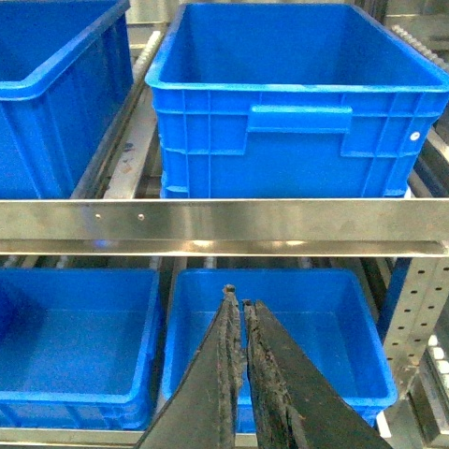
pre-approach gripper alignment for the blue plastic bin @ (21, 83): Left: 22 cm, up: 1 cm
the blue plastic bin @ (21, 83) observed depth: 40 cm
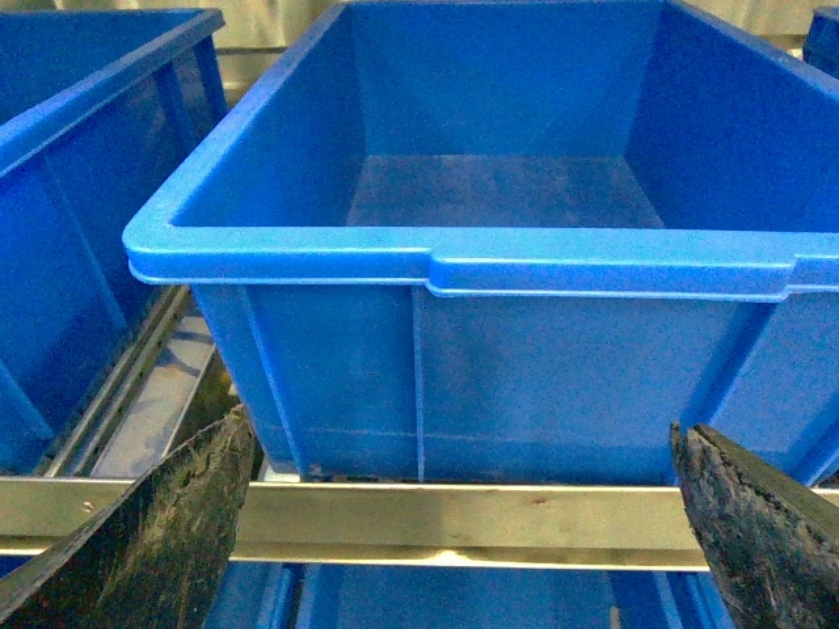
pre-approach gripper alignment for the blue plastic bin @ (112, 95): Left: 22 cm, up: 3 cm
the blue plastic bin @ (112, 95) observed depth: 36 cm
